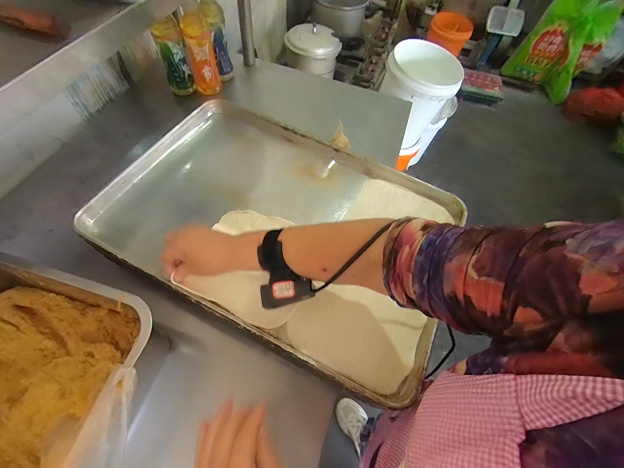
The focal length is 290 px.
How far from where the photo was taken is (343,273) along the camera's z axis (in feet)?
1.153

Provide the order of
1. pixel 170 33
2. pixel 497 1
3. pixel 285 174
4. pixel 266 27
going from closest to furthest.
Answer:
pixel 285 174 < pixel 170 33 < pixel 266 27 < pixel 497 1

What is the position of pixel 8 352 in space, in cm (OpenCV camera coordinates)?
(-46.0, 18.0, 43.4)

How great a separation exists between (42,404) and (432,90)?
135.9cm

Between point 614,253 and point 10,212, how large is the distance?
0.911 m

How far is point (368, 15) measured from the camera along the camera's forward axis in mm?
1951

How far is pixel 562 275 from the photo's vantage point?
188 mm

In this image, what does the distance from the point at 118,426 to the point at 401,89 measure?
4.278 ft

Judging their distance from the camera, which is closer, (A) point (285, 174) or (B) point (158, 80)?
(A) point (285, 174)

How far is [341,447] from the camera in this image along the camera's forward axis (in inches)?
43.48

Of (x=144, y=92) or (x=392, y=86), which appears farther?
(x=392, y=86)

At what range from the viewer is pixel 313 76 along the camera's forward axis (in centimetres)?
88.5

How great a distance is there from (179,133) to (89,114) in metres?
0.371

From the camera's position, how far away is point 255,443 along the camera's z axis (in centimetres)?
28.1

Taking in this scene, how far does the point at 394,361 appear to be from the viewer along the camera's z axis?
426mm

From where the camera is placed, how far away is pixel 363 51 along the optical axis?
67.19 inches

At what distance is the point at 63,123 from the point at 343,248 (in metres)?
0.816

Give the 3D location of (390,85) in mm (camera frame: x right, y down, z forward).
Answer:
(321, -609, 1174)

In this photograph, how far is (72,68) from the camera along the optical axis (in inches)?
16.84

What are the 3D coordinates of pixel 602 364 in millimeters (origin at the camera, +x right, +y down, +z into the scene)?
(167, 75, 164)

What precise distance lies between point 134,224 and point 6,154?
41.6 centimetres

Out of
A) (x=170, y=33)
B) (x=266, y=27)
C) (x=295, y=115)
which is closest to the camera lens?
(x=170, y=33)

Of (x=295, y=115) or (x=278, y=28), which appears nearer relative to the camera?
(x=295, y=115)
